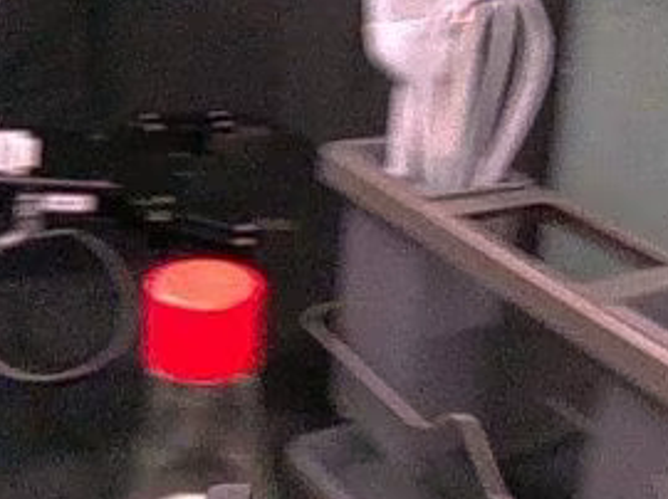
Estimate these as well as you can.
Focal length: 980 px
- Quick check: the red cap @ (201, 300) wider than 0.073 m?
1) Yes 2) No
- 2)
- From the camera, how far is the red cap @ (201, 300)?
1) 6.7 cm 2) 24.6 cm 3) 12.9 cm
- 2)
